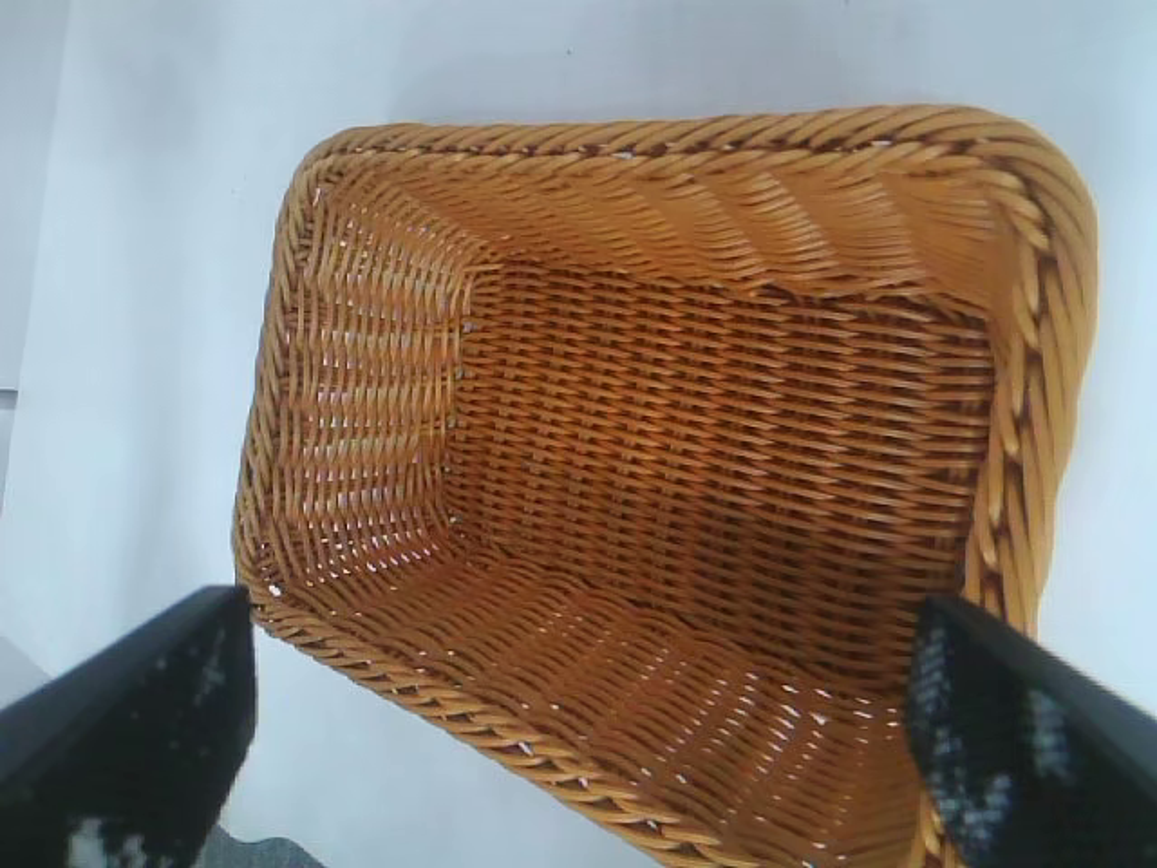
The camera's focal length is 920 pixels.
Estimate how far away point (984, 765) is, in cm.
10.4
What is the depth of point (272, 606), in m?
0.343
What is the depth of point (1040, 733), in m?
0.093
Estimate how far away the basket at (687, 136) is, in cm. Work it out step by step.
Actual size ≈ 18.6 cm
Edge pixels: (603, 826), (710, 118)
Size in pixels = √((710 - 603)² + (826 - 118)²) = 716 px
Depth = focal length × actual size / size in pixels = 920 × 18.6 / 716 = 23.9 cm
